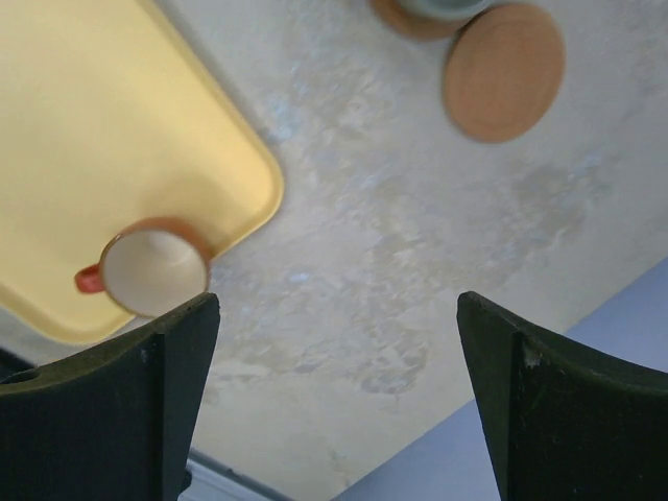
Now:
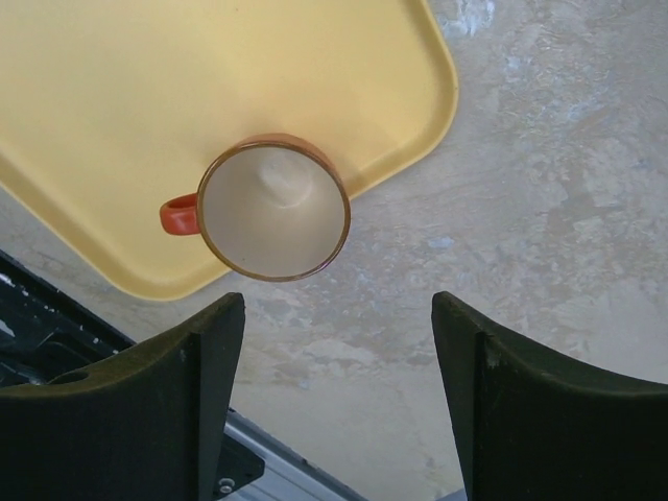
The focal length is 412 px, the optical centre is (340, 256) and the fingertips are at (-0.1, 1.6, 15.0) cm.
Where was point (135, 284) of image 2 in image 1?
[62, 333]
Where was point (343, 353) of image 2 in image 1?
[242, 370]
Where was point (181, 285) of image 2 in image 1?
[98, 331]
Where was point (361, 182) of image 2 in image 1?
[229, 240]
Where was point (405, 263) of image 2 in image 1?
[276, 295]
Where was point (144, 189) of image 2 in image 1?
[61, 263]
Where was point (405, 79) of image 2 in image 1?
[247, 169]
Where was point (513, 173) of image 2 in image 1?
[339, 224]
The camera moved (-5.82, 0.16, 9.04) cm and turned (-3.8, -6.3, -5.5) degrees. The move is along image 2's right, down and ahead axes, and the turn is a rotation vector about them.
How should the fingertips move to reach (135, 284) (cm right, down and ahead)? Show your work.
Match in image 1: (62, 333)
Lens distortion: small, but the parallax is too slight for a reliable depth
Estimated depth ≈ 24.6 cm
Right of the camera ≈ -12.4 cm
Down from the camera ≈ 1.7 cm
Offset = (right, down, depth) - fingertips = (-12.4, 1.7, 24.6) - (-0.1, 1.6, 15.0) = (-12.3, 0.1, 9.6) cm
Between the fingers? no
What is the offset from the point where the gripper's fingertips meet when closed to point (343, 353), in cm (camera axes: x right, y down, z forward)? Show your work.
Match in image 1: (242, 370)
Lens distortion: small
Without the rotation = (242, 370) rotated by (3.8, 6.3, 5.5) degrees = (281, 332)
Shift in x = 281 - 343 = -62 px
Pixels from centre = 281 - 340 = -59 px
Depth = (focal length * move right - pixels from centre * move ahead) / shift = (412 * (-5.82) - (-59) * 9.04) / (-62) = (-2397.84 - (-533.36)) / (-62) = -1864.48 / (-62) = 30.1 cm
Right of the camera = (x - centre x) * depth / focal length = (343 - 340) * 30.1 / 412 = 0.2 cm
Down from the camera = (y - centre y) * depth / focal length = (353 - 256) * 30.1 / 412 = 7.1 cm
Offset = (right, down, depth) - fingertips = (0.2, 7.1, 30.1) - (-0.1, 1.6, 15.0) = (0.3, 5.5, 15.1) cm
Between the fingers? no
